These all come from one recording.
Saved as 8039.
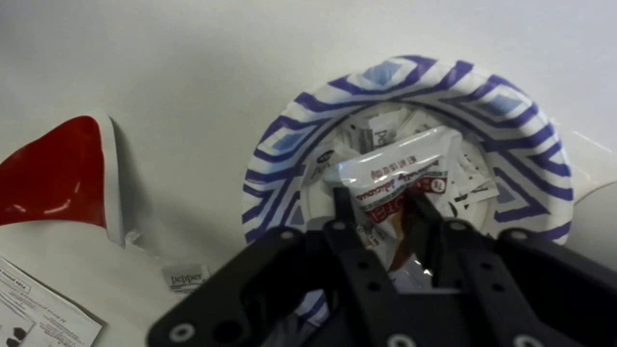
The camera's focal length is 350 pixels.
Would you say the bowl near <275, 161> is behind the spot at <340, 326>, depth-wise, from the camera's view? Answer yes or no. Yes.
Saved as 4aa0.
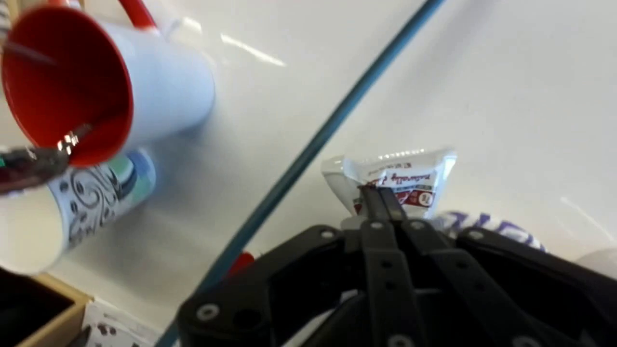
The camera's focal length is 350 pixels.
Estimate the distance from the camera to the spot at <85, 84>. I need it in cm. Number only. 24.1
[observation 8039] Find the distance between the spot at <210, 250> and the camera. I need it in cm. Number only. 22.7
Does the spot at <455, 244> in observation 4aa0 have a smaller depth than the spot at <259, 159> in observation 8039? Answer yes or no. Yes.
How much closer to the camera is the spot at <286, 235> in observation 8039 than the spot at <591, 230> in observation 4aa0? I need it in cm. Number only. 14.6
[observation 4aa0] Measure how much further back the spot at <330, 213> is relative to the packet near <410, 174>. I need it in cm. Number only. 13.2
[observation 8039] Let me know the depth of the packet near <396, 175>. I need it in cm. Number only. 16.9
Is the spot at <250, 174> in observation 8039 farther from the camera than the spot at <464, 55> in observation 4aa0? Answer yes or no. No.
